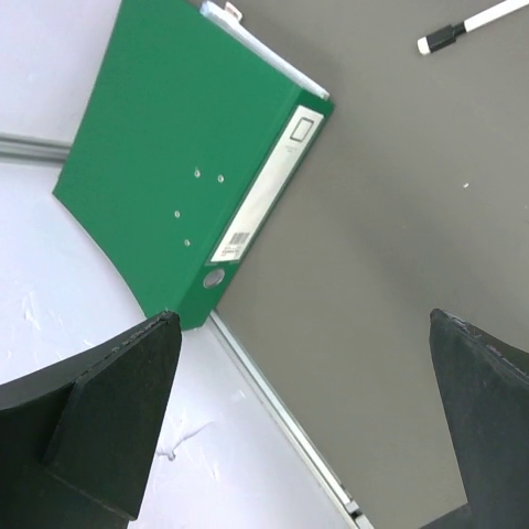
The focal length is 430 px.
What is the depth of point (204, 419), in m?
0.521
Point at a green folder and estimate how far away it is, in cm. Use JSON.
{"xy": [197, 131], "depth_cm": 44.8}
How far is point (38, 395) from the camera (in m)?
0.078
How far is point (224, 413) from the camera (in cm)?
54.6
